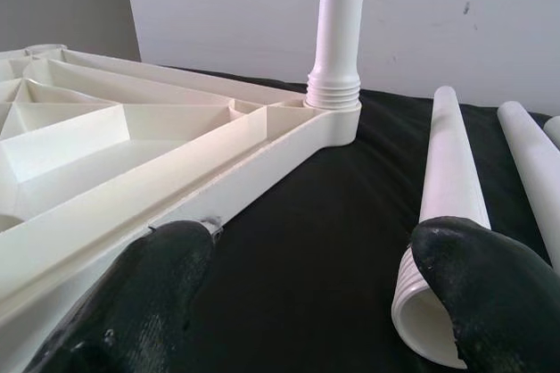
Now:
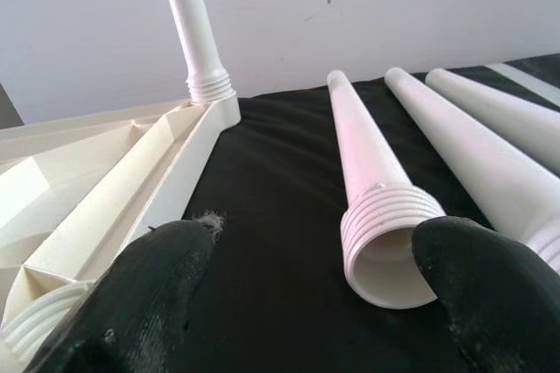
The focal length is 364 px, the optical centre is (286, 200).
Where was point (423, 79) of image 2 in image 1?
[542, 122]
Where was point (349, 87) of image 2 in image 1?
[455, 109]
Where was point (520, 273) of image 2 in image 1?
on the gripper
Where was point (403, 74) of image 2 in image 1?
[520, 110]
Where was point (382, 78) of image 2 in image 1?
[495, 109]
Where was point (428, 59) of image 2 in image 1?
[556, 103]
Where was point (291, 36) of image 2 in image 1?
[412, 37]
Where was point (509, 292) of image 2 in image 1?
on the gripper
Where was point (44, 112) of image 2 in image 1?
[158, 45]
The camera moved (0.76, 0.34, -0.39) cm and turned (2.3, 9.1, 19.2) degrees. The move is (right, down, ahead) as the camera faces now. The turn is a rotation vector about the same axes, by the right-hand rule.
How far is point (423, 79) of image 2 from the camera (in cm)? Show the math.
Same point in image 1: (542, 122)
Lens distortion: small
With the camera's turn undone = (542, 122) rotated by (-2.3, -9.1, -19.2) degrees = (430, 80)
Shift in x = 430 - 423 = 7 px, too small to triangulate
Depth by eye: about 50.5 cm
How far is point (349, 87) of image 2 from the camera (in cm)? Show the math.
Same point in image 1: (455, 109)
Lens distortion: small
With the camera's turn undone = (455, 109) rotated by (-2.3, -9.1, -19.2) degrees = (355, 90)
Shift in x = 355 - 349 = 6 px, too small to triangulate
Depth by eye: about 42.3 cm
